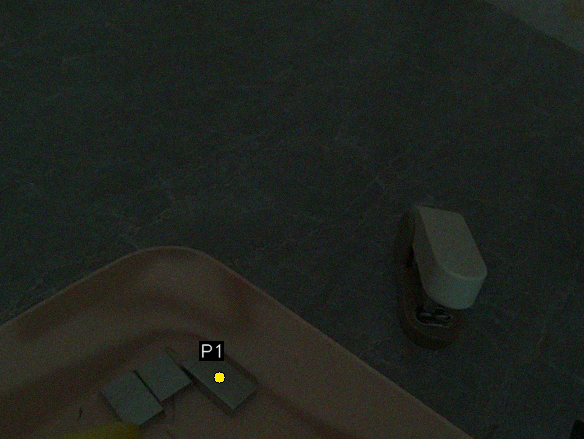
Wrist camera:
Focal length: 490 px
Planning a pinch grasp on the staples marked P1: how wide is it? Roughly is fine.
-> 13 mm
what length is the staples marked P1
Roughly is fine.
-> 25 mm
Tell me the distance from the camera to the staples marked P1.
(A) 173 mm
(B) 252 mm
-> (A)
